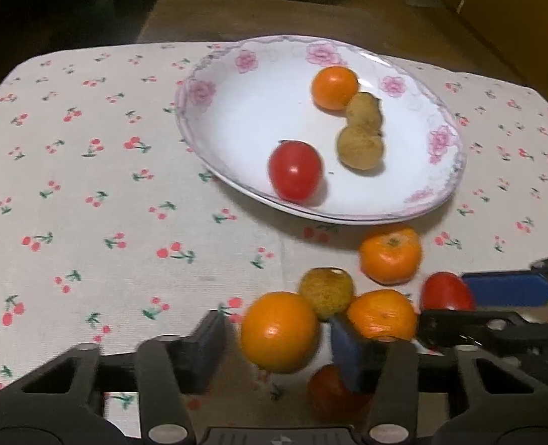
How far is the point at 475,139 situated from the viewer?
0.924 ft

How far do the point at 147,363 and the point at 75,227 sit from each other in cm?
13.1

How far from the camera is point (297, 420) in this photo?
148mm

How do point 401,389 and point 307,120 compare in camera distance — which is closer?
point 401,389

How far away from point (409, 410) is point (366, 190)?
16.9 centimetres

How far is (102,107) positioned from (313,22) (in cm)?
27.1

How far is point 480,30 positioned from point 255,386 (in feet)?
3.632

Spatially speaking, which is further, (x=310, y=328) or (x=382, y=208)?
(x=382, y=208)

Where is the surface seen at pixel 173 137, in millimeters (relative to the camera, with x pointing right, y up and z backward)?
(-66, 57, -238)

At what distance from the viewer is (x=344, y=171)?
0.229m

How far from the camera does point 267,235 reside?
0.202m

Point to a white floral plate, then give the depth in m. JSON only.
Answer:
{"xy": [231, 125], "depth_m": 0.236}

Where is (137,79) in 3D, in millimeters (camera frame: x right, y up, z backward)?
(-109, 115, -272)

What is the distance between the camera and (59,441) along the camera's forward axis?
0.167ft

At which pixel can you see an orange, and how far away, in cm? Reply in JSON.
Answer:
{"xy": [279, 331], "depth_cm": 14.3}

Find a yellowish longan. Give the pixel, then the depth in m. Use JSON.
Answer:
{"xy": [326, 291], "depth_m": 0.164}

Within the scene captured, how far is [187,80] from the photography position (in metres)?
0.221

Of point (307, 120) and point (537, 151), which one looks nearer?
point (307, 120)

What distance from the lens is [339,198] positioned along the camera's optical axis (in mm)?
215

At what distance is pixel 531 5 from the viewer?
63.7 cm

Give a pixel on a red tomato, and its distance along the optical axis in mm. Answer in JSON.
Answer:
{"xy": [295, 171], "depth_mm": 188}
